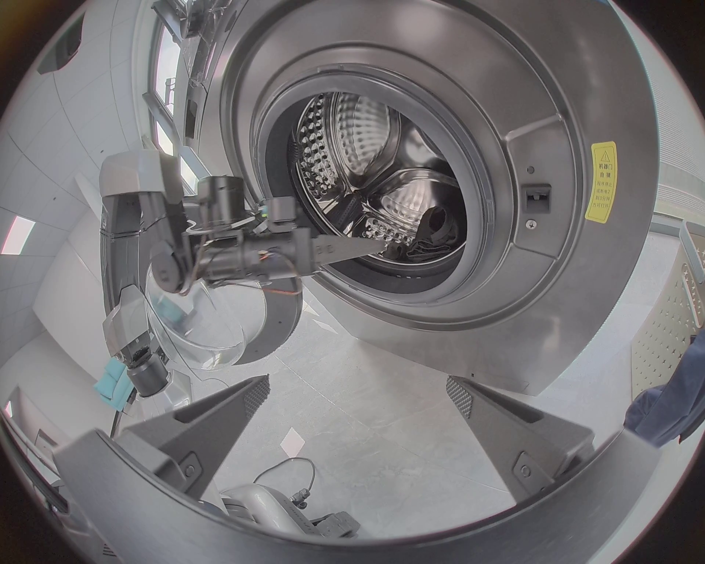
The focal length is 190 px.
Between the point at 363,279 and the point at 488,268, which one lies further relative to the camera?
the point at 363,279

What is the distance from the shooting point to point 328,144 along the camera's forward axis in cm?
45.7

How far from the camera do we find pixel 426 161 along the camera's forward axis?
36.3 cm

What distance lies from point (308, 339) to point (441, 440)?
2.064 feet

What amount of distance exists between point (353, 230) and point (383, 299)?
11.03 inches

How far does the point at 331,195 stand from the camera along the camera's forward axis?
20.80 inches

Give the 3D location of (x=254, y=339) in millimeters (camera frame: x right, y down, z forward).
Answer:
(-253, 152, 448)

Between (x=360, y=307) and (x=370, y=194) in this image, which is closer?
(x=360, y=307)

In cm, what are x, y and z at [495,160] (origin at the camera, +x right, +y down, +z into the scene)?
(9.7, -8.2, 9.6)

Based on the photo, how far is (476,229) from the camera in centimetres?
14.1

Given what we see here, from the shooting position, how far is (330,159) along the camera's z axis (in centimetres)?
48.9

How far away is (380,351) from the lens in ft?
1.975

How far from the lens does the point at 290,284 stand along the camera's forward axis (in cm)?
39.3

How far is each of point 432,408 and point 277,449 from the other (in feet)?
1.759

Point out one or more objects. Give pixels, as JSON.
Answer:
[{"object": "open door", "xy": [199, 331]}]

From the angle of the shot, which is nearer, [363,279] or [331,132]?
[363,279]

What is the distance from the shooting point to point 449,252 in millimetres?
273

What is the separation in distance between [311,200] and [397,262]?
211 millimetres
